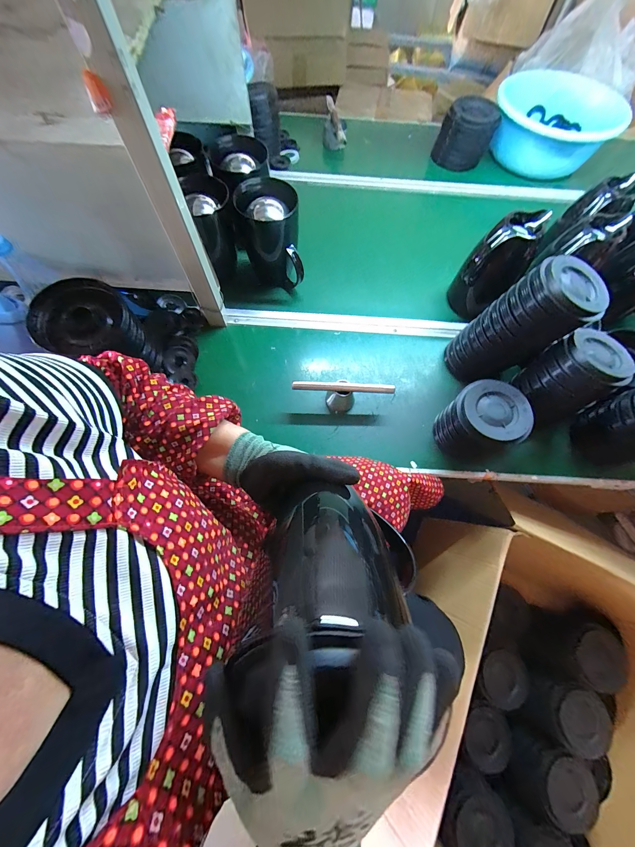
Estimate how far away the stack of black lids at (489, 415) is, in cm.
54.8
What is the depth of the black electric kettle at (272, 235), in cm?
65.5
